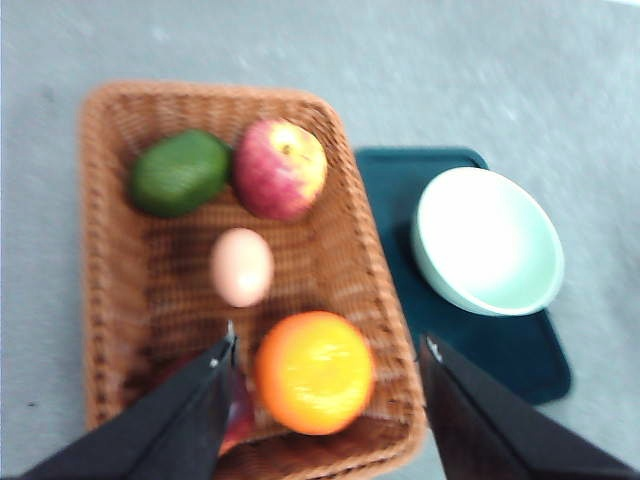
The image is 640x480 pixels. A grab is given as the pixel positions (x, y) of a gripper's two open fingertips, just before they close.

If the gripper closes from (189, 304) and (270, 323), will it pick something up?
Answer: No

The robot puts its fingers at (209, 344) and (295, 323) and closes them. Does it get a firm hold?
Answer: No

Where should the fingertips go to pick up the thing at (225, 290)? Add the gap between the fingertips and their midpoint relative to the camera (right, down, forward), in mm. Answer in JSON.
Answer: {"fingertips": [[194, 284], [277, 267]], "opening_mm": 64, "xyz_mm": [-72, 28, 346]}

